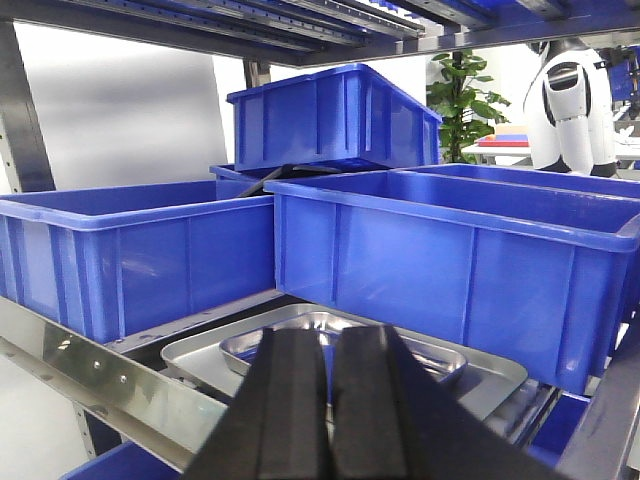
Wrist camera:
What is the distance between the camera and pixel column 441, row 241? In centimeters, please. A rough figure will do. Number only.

58

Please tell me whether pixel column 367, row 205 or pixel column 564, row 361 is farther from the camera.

pixel column 367, row 205

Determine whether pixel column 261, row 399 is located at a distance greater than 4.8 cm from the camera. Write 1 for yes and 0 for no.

1

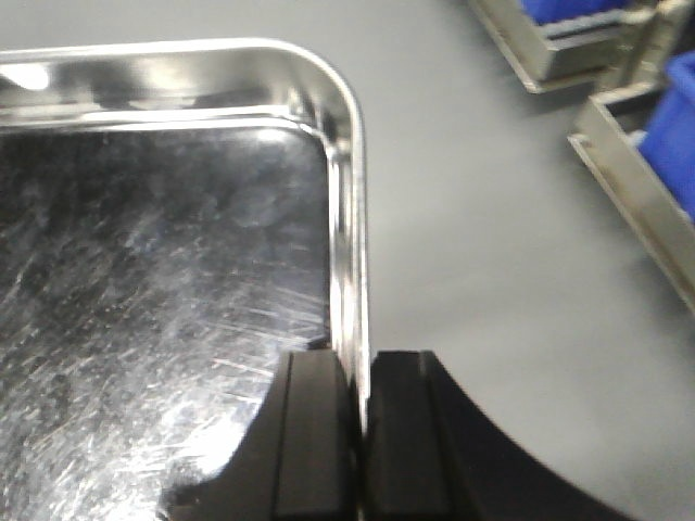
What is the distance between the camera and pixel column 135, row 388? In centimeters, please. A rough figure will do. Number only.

15

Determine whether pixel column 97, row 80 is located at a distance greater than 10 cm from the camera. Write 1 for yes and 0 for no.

1

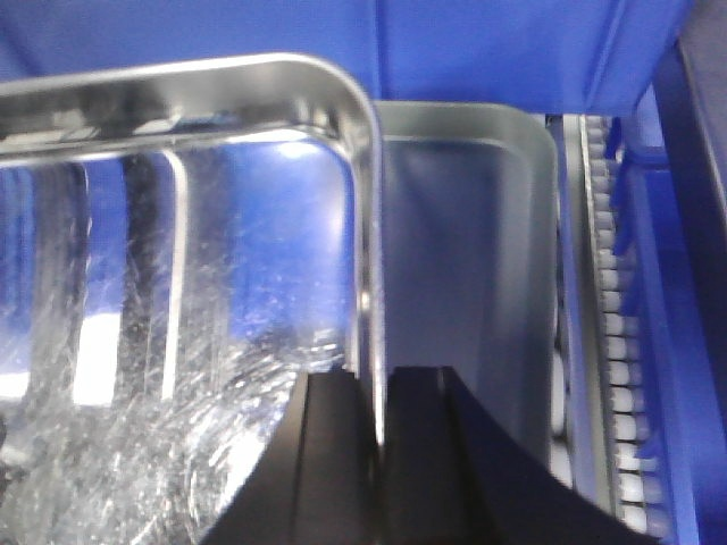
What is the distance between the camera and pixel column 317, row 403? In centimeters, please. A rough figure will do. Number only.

10

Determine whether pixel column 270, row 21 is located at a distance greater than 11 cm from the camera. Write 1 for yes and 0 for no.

1

